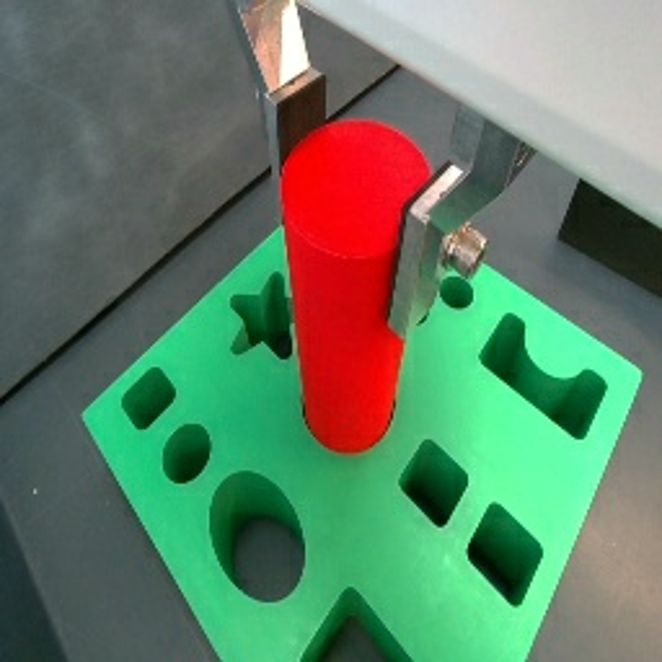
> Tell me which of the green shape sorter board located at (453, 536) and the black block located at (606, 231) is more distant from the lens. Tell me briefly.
the black block
